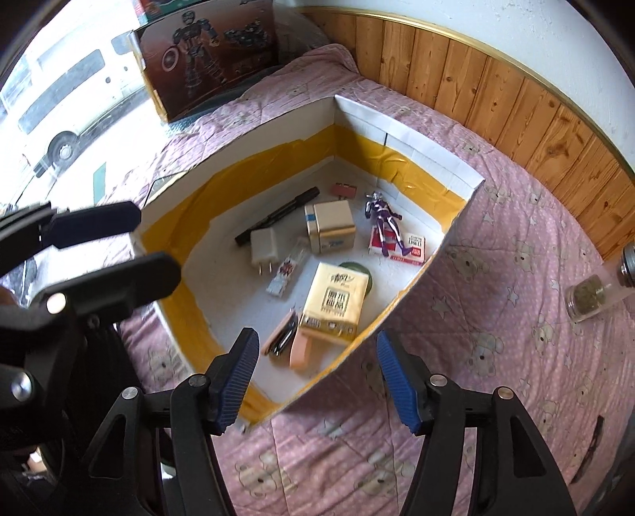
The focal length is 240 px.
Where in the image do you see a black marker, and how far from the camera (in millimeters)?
(278, 216), 313 millimeters

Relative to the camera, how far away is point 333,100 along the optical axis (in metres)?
0.270

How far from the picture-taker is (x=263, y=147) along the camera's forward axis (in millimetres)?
257

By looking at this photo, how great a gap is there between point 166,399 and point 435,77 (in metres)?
0.688

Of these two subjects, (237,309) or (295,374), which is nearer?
(295,374)

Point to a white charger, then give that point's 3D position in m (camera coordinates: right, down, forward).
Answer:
(263, 248), at (-0.063, -0.024, 0.279)

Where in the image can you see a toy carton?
(210, 56)

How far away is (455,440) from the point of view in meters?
0.046

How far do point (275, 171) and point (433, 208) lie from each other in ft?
0.683

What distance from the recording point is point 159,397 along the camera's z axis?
0.064 meters

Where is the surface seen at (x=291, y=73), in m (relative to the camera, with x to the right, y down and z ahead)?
(-0.071, -0.539, 0.511)

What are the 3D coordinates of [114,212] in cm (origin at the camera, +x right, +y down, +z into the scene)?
(-10.2, -2.9, 8.9)

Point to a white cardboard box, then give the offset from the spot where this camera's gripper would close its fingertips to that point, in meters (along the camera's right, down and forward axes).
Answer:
(433, 155), offset (0.123, -0.159, 0.092)

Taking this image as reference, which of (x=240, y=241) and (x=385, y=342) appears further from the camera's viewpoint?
(x=240, y=241)

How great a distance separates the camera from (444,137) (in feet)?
1.336

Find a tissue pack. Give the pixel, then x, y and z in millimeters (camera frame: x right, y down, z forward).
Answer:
(337, 298), at (19, 28, 230)

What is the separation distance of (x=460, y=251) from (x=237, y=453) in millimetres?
371

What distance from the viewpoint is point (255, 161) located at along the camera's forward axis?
0.263 m

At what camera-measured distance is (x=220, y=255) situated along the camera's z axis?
0.301m

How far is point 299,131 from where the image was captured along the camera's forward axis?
276 millimetres

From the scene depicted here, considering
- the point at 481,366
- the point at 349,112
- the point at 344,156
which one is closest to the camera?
the point at 481,366

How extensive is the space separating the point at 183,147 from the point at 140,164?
0.127 meters

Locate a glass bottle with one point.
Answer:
(595, 290)
